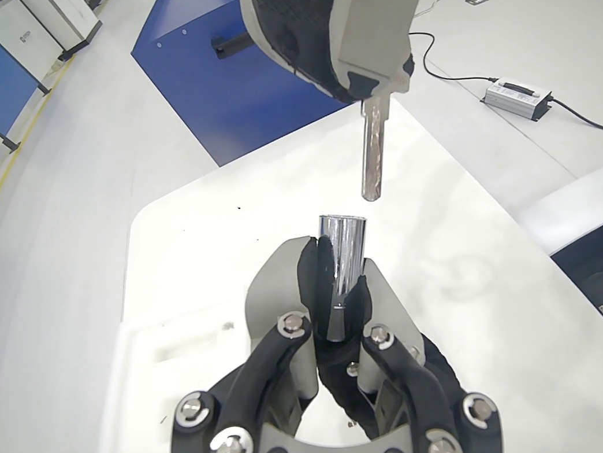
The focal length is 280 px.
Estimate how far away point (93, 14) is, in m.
4.44
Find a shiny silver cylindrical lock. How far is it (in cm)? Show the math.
Pixel: (341, 235)
Opposite edges: (336, 341), (343, 215)
Size in the image = sqrt((343 - 336)^2 + (341 - 215)^2) = 126 px
Actual size: about 4.9 cm
Depth = focal length * actual size / size in the image = 280 * 4.9 / 126 = 10.9 cm
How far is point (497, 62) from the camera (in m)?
1.46
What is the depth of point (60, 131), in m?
2.63
